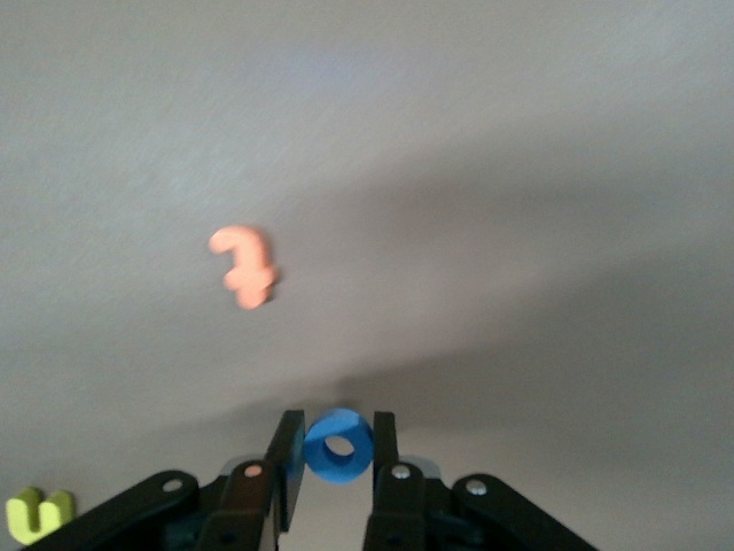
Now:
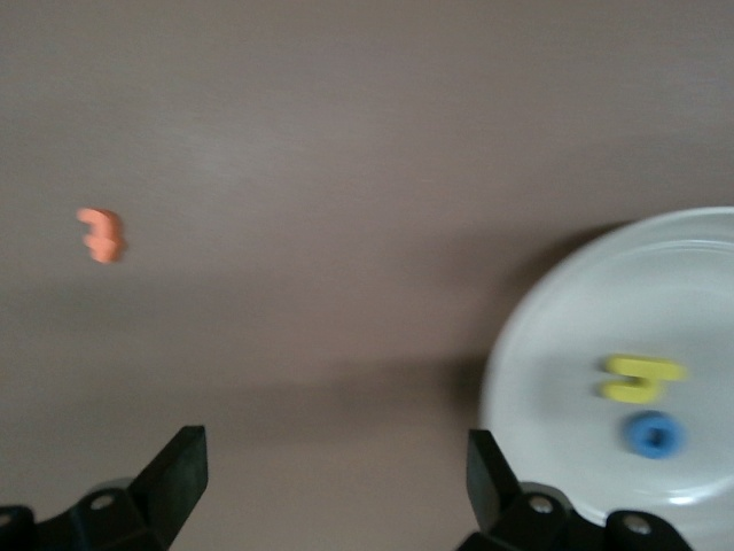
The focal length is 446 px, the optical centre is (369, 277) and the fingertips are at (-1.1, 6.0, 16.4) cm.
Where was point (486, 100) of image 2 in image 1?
out of view
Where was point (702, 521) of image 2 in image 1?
out of view
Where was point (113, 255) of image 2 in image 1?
[265, 294]
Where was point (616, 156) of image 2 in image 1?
out of view
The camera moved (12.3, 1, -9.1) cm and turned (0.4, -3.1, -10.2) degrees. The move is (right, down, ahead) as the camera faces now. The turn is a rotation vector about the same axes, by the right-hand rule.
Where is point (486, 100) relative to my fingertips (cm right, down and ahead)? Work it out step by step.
Same point in image 1: out of view, so can't triangulate
Estimated depth ≈ 22.0 cm
Right of the camera = (x - centre x) · depth / focal length = (486 - 369) · 22.0 / 446 = 5.8 cm
Down from the camera = (y - centre y) · depth / focal length = (100 - 277) · 22.0 / 446 = -8.7 cm
Offset = (right, down, depth) - fingertips = (5.8, -8.7, 22.0) - (-1.1, 6.0, 16.4) = (6.9, -14.7, 5.6) cm
Between the fingers? no
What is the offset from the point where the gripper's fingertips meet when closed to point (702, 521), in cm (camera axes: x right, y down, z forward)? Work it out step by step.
Same point in image 1: out of view, so can't triangulate
Estimated depth ≈ 23.5 cm
Right of the camera ≈ 17.7 cm
Down from the camera ≈ 13.0 cm
Offset = (right, down, depth) - fingertips = (17.7, 13.0, 23.5) - (-1.1, 6.0, 16.4) = (18.8, 7.0, 7.1) cm
Between the fingers? no
